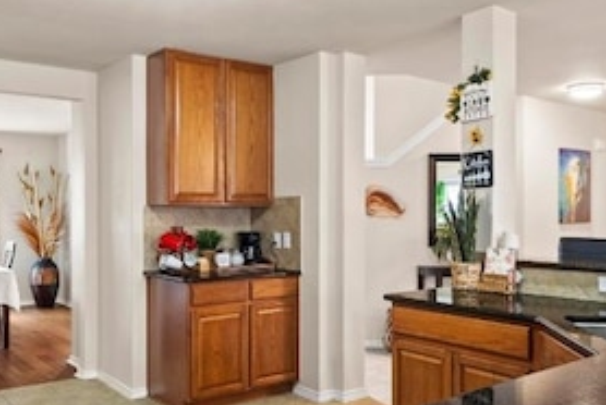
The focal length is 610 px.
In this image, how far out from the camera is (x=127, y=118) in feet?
14.2

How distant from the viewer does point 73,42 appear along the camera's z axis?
3909 mm

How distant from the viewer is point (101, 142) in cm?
470

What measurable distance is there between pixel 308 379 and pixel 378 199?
7.35ft

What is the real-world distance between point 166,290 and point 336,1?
215 cm

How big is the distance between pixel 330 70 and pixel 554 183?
3.32m

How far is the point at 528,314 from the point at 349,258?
71.2 inches

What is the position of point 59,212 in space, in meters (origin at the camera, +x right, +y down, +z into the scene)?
(-3.33, 0.14, 8.17)

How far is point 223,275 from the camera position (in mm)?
4120

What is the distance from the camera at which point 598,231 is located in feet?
23.3

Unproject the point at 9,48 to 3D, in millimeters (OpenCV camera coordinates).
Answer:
(-1980, -1027, 4055)

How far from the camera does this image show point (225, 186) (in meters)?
4.40

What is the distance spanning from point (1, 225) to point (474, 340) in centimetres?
709

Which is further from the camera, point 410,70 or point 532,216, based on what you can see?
point 532,216

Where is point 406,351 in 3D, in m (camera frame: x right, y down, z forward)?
(0.50, 0.74, 3.01)

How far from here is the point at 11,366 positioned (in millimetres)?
4874

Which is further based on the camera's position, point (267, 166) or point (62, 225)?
point (62, 225)

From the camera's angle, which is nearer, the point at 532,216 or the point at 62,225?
the point at 532,216

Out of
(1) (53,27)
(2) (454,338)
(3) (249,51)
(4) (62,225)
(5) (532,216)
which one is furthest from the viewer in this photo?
(4) (62,225)

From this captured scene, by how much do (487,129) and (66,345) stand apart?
173 inches

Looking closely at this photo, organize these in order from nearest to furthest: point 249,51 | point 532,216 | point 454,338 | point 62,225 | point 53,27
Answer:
point 454,338 < point 53,27 < point 249,51 < point 532,216 < point 62,225

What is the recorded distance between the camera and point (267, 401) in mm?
4179

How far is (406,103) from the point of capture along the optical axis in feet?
20.6
